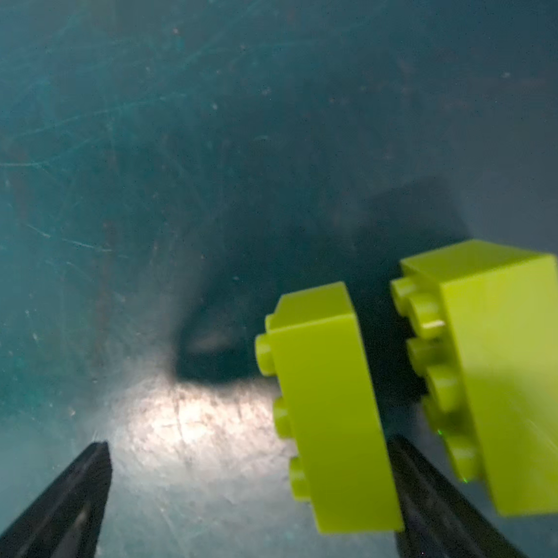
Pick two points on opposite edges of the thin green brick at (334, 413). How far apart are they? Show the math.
Actual size ≈ 2.3 cm
Endpoints: (276, 427), (376, 404)
Size in pixels = √((376 − 276)² + (427 − 404)²) = 103 px
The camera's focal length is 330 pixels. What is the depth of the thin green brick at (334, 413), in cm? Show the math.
Distance from the camera = focal length × actual size ÷ size in pixels = 330 × 2.3 ÷ 103 = 7.4 cm
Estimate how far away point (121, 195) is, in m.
0.110
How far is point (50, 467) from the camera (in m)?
0.135
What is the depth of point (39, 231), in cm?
11.9
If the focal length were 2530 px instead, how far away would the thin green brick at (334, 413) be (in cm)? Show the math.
Distance from the camera = focal length × actual size ÷ size in pixels = 2530 × 2.3 ÷ 103 = 56.5 cm
